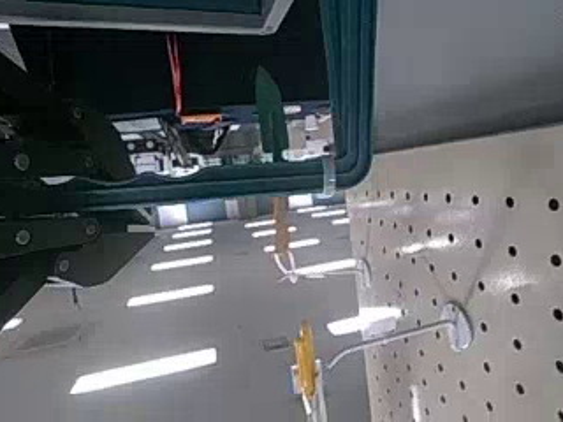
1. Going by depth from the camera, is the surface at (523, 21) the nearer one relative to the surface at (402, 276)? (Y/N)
Y
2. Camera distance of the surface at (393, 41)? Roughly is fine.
approximately 37cm
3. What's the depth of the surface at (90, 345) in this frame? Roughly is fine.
approximately 397cm
